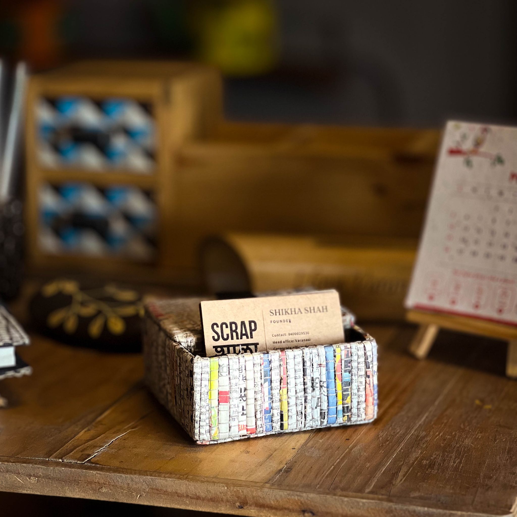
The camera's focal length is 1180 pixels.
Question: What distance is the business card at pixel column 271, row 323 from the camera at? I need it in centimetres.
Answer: Around 76.1 cm.

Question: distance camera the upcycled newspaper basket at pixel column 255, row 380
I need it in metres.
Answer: Around 0.744 m.

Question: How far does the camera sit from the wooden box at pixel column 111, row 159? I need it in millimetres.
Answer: Around 1080 mm.

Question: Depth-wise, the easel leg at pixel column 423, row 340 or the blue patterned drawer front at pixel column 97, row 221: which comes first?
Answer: The easel leg.

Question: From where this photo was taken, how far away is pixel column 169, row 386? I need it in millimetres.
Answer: Around 777 mm.

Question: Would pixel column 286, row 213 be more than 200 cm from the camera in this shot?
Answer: No.

